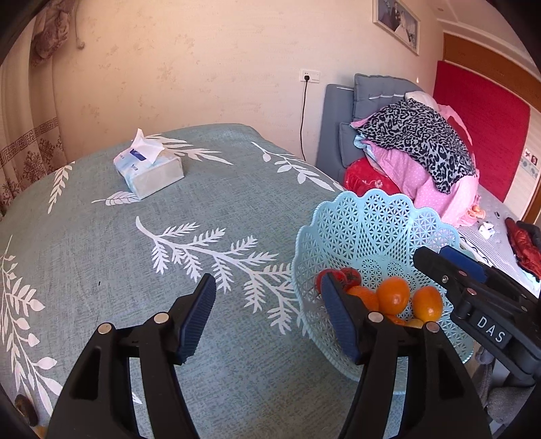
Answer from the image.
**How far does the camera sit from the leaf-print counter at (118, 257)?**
7.9 inches.

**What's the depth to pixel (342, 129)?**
50.2 inches.

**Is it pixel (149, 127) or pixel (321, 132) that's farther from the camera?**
Pixel (321, 132).

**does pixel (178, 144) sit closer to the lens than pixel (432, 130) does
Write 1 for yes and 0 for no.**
1

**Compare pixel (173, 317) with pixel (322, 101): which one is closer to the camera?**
Pixel (173, 317).

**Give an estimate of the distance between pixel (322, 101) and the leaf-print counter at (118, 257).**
61.1 inches.

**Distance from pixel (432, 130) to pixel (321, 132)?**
32.8 inches.

